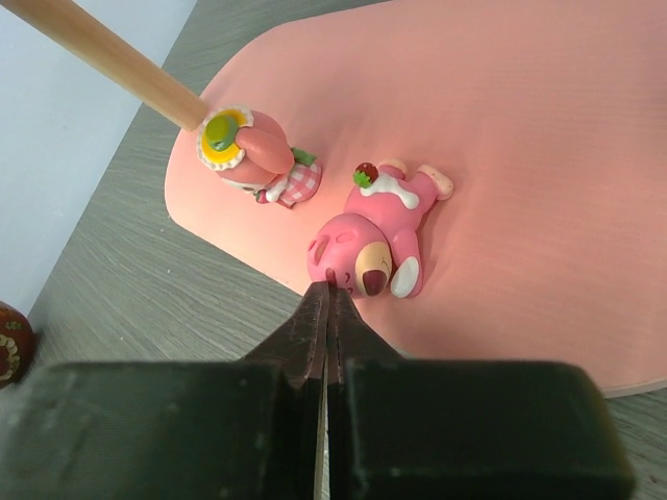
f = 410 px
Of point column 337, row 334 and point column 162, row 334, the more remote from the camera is point column 162, row 334.
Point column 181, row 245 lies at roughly 34 cm from the camera.
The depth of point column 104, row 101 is 59 cm.
